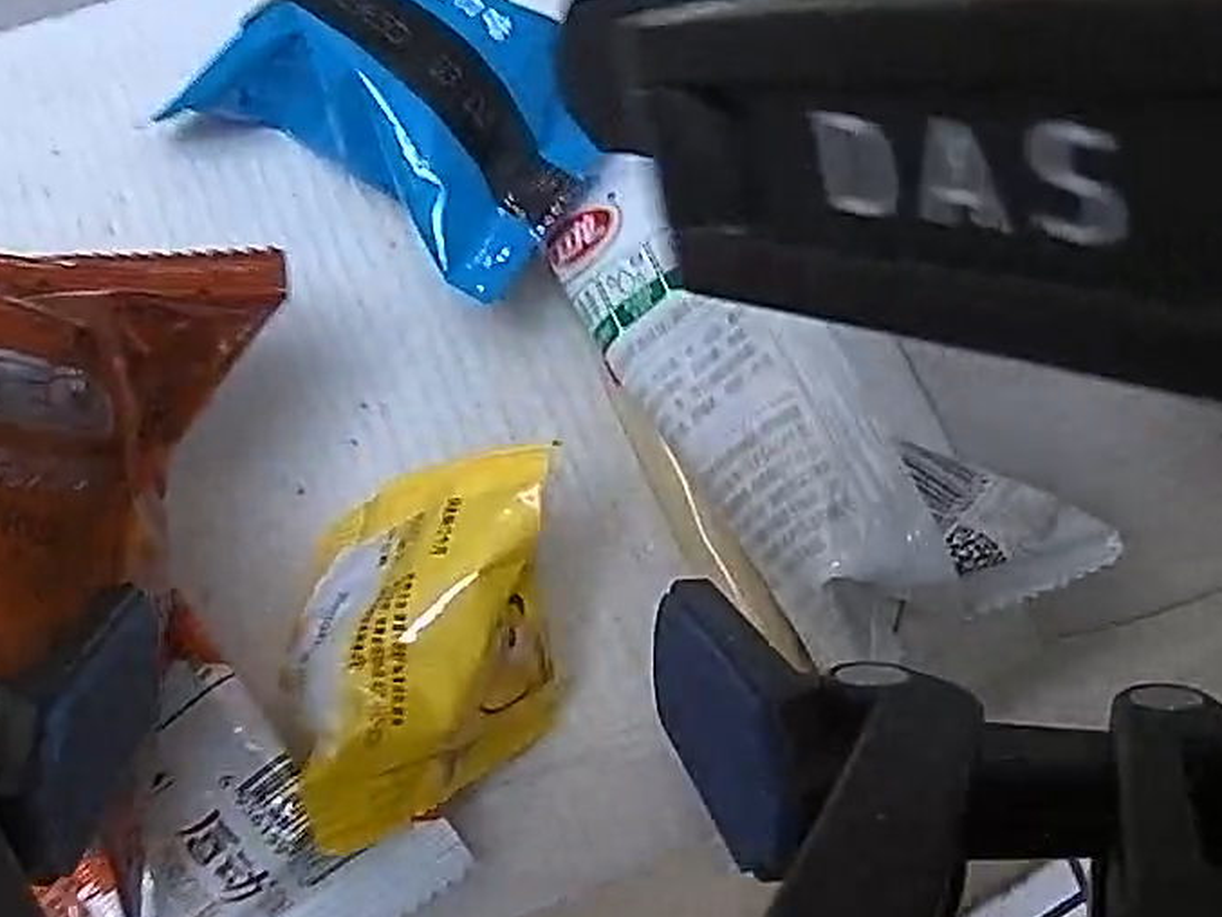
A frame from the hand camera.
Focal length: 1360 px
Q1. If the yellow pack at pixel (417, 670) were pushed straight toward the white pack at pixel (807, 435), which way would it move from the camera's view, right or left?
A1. right

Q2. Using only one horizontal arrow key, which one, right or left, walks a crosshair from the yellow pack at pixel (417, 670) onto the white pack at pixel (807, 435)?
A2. right

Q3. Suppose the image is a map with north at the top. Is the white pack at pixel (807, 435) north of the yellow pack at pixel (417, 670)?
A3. yes

